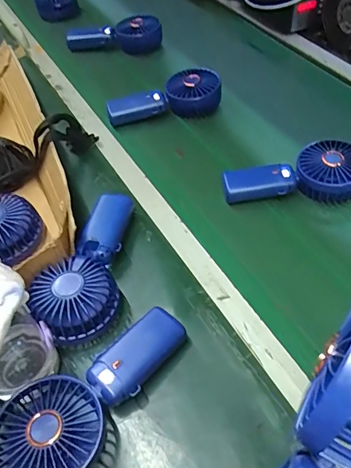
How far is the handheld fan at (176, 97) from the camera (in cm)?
67.6
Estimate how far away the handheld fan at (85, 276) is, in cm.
45.6
